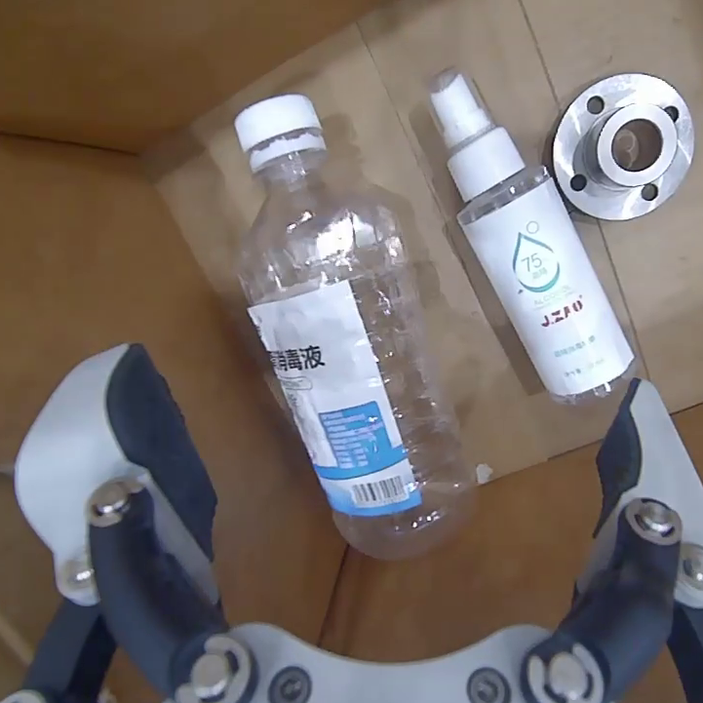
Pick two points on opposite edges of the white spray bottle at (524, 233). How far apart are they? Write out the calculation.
True span: about 3.7 cm
Opposite edges: (478, 257), (566, 212)
Span in pixels = sqrt((566 - 478)^2 + (257 - 212)^2) = 99 px
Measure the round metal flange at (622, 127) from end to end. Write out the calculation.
True span: about 5.7 cm
Opposite edges: (622, 74), (622, 219)
Span in pixels = 219 - 74 = 145 px
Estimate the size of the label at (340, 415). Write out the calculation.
True span: about 8.9 cm
Opposite edges: (298, 295), (375, 515)
Span in pixels = sqrt((375 - 298)^2 + (515 - 295)^2) = 233 px
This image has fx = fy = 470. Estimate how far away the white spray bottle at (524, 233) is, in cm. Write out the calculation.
Distance from the camera = focal length * true span / span in pixels = 470 * 3.7 / 99 = 17.6 cm
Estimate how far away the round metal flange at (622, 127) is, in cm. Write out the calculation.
Distance from the camera = focal length * true span / span in pixels = 470 * 5.7 / 145 = 18.5 cm
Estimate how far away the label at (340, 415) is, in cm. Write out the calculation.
Distance from the camera = focal length * true span / span in pixels = 470 * 8.9 / 233 = 18.0 cm
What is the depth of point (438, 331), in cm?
22.6
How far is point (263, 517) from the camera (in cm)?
20.4
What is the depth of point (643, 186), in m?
0.190
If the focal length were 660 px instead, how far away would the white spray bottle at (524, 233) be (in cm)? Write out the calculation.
Distance from the camera = focal length * true span / span in pixels = 660 * 3.7 / 99 = 24.7 cm
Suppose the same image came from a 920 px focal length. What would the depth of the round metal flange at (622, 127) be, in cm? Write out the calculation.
Distance from the camera = focal length * true span / span in pixels = 920 * 5.7 / 145 = 36.2 cm
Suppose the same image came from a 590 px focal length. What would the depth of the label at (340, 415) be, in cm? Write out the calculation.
Distance from the camera = focal length * true span / span in pixels = 590 * 8.9 / 233 = 22.5 cm
